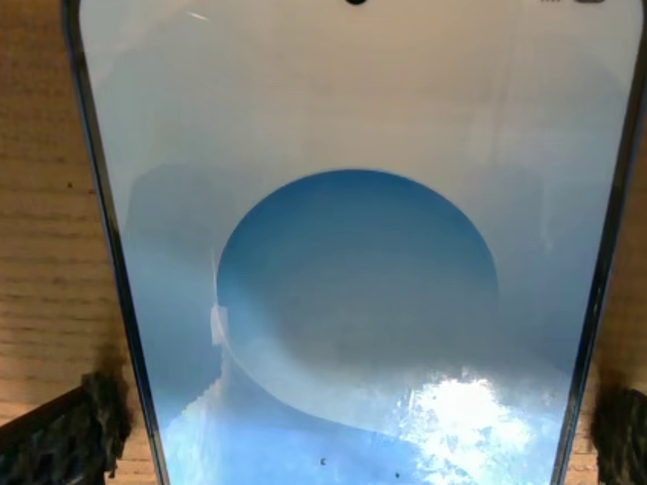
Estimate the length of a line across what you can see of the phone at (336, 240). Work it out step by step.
True span ≈ 7.5 cm
Edges: (109, 240), (614, 240)
Apparent span = 614 − 109 = 505 px
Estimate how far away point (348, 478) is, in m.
0.091
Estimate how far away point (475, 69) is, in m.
0.063
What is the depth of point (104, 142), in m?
0.068
